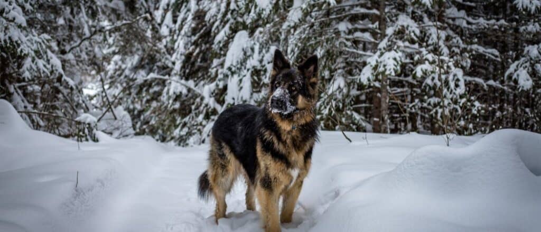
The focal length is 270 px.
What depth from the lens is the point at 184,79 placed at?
1123 cm

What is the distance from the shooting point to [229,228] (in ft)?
10.8

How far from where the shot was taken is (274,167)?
300cm

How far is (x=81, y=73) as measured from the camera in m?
11.0

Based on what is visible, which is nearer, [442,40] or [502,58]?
[442,40]

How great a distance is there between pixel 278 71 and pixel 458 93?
608 cm

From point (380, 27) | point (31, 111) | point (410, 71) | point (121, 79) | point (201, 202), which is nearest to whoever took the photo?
point (201, 202)

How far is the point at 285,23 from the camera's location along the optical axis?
7.82m

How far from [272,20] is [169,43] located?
18.0 ft

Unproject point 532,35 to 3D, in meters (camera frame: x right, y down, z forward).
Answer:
(8.44, -2.60, 8.68)

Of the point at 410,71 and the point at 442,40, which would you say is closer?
the point at 442,40

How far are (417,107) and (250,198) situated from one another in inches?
301

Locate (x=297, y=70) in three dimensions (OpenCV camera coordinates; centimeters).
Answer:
(34, -56, 333)

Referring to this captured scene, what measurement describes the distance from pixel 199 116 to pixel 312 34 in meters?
5.05

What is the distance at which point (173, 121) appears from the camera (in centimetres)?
1092

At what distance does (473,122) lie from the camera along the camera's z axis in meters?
8.37

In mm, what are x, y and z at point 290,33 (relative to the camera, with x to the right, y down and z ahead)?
(606, -2536, 8250)

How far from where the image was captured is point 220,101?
9805mm

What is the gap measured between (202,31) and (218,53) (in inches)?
63.7

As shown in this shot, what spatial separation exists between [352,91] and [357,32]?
1.75 m

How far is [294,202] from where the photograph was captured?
11.1 ft

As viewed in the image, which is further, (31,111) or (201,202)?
(31,111)

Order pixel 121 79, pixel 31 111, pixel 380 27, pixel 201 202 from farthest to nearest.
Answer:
pixel 121 79, pixel 380 27, pixel 31 111, pixel 201 202
